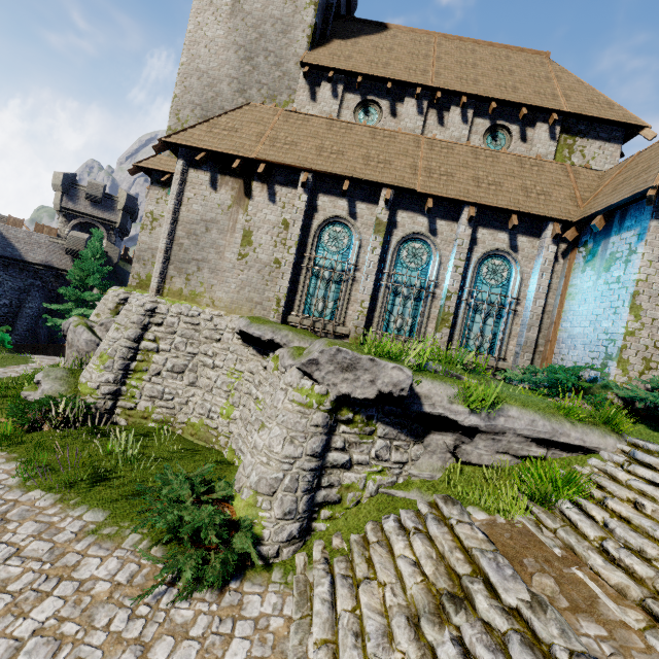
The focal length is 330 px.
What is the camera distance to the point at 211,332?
39.4 ft

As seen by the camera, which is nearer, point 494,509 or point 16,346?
point 494,509

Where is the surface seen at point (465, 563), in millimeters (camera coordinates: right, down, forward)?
(2072, 3557, 5004)

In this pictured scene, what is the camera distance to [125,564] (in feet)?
18.4

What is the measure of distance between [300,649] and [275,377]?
233 inches

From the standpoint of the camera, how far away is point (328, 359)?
6977 mm

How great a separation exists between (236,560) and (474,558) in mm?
3991

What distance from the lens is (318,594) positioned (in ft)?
17.2

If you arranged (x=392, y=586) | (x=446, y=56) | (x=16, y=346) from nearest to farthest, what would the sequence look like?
(x=392, y=586) < (x=446, y=56) < (x=16, y=346)

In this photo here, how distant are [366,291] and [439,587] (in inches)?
344

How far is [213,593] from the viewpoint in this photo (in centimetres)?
540

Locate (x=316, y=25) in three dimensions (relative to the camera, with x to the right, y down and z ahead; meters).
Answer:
(-0.61, -14.39, 15.59)

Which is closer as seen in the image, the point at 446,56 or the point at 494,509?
the point at 494,509

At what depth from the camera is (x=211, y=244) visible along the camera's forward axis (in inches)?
493

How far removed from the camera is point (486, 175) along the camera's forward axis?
1259cm

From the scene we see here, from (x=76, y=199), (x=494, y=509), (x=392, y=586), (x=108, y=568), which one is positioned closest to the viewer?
(x=392, y=586)

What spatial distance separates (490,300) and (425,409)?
6716 millimetres

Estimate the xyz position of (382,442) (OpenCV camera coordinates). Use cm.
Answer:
(121, 256, 749)

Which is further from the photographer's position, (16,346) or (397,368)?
(16,346)

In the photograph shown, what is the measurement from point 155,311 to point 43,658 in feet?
31.6

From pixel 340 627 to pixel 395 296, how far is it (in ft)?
31.9

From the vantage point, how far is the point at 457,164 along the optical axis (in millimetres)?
12805

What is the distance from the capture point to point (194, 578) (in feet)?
18.4
